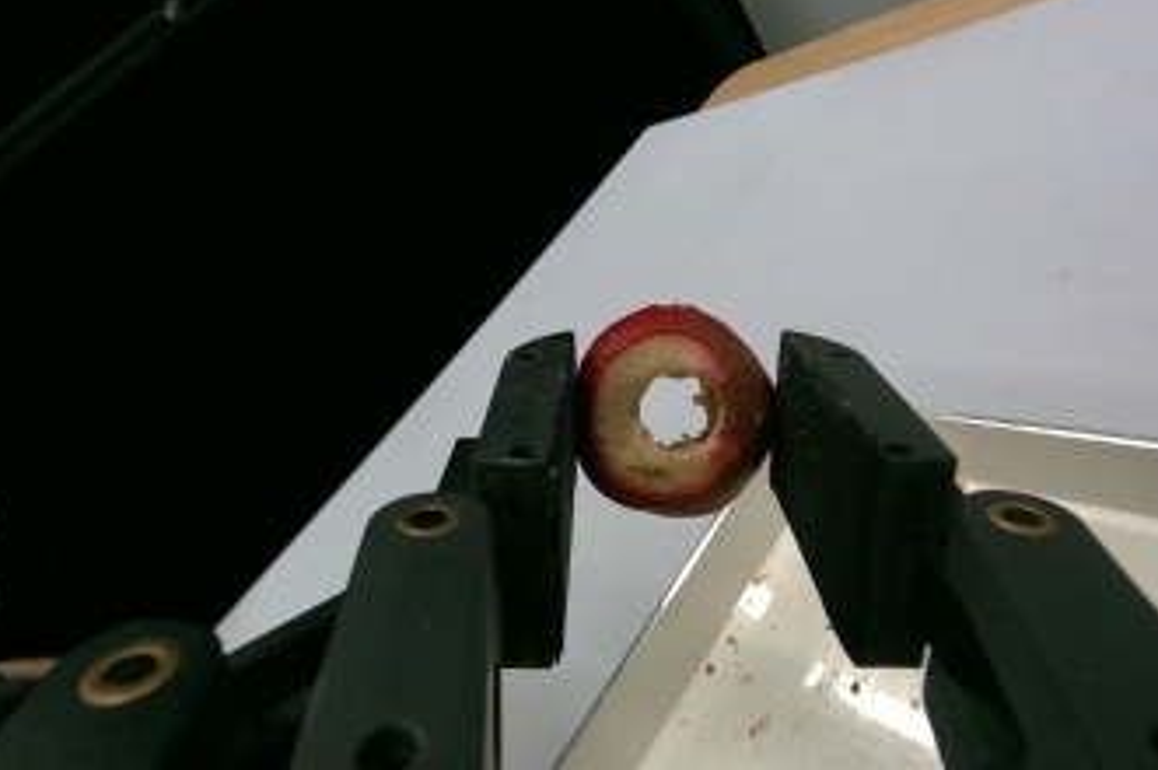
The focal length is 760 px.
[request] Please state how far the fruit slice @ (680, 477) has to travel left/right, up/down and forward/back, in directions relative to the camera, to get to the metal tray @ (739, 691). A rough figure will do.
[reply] right by 2 cm / down by 7 cm / forward by 11 cm
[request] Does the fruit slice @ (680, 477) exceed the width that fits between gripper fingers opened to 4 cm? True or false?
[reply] false
